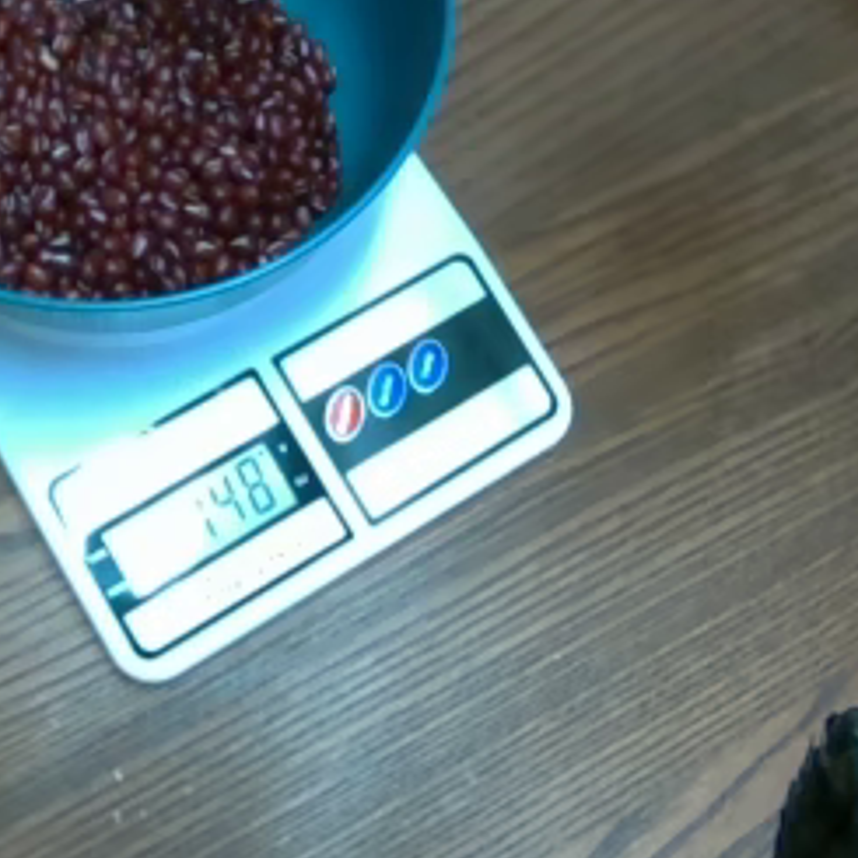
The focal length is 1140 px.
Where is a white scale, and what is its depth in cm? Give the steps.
Location: (232, 446)
Opposite edges: (18, 485), (470, 231)
Size in the image = sqrt((470 - 18)**2 + (485 - 231)**2) = 518 px
True size ~ 15.2 cm
Distance = focal length * true size / size in the image = 1140 * 15.2 / 518 = 33.5 cm
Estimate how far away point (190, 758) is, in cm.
31.5
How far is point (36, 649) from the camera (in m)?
0.320
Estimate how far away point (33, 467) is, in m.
0.316
